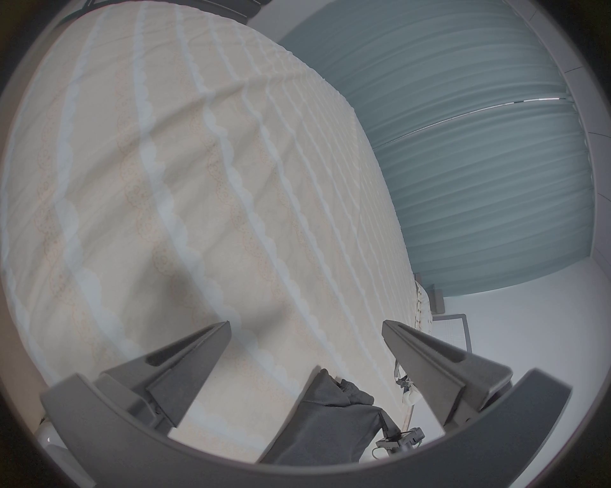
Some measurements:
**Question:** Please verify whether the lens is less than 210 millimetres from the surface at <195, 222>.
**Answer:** Yes.

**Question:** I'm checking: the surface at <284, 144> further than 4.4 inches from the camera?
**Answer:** Yes.

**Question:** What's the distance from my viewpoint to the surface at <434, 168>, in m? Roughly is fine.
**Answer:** 1.08 metres.

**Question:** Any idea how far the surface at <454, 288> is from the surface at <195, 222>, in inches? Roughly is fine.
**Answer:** 86 inches.

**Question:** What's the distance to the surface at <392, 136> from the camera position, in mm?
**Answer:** 1139 millimetres.

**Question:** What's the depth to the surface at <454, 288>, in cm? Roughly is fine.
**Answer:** 138 centimetres.

